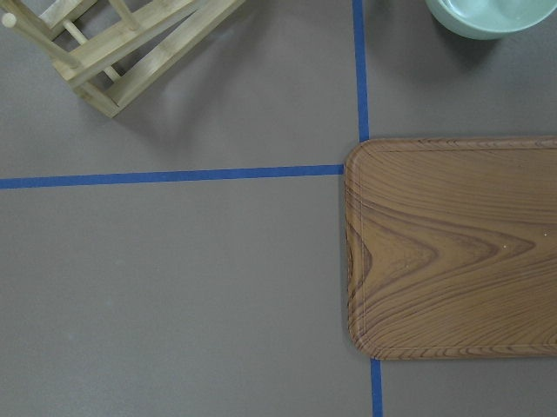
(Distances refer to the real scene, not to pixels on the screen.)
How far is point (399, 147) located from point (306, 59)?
129 mm

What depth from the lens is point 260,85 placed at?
413mm

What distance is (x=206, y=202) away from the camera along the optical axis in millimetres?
408

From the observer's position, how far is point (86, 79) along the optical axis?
0.326 m

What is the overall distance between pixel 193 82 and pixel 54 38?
15.2 centimetres

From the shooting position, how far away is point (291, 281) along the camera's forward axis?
1.326 feet

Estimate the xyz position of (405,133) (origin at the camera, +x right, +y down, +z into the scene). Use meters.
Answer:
(0.128, -0.079, 0.410)

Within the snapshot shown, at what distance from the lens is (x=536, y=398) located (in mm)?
398

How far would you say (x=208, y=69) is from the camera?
41.3 cm

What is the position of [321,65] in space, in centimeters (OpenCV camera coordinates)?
(4.3, -14.9, 41.3)

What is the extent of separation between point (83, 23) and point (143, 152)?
0.149 meters

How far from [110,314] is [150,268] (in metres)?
0.061

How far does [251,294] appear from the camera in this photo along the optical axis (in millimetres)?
404

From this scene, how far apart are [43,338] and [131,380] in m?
0.099

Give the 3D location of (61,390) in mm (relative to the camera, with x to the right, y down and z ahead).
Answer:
(-216, 179, 401)

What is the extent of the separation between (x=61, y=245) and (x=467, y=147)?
0.416m

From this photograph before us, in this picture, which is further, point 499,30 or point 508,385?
point 508,385

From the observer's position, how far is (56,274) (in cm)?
40.6

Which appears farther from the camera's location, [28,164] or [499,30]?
[28,164]

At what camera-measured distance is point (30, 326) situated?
40.4 centimetres

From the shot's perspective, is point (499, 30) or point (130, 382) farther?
point (130, 382)
